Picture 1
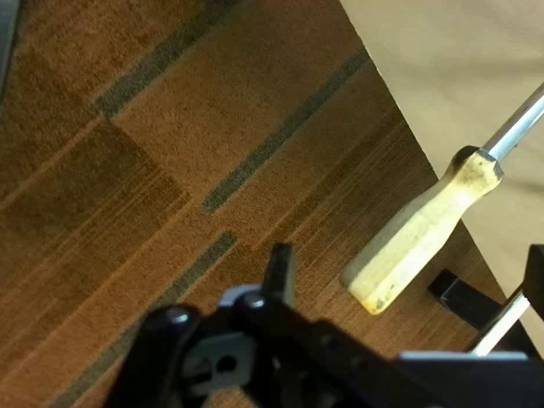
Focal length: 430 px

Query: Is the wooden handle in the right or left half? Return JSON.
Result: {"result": "right"}
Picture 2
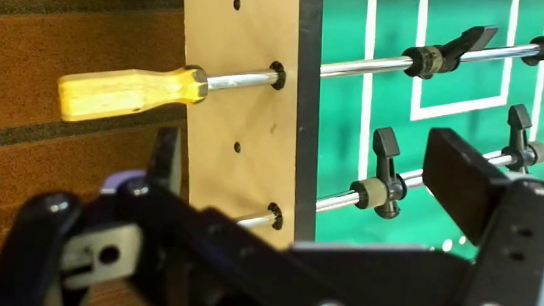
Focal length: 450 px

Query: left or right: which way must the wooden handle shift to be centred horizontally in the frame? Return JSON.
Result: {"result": "right"}
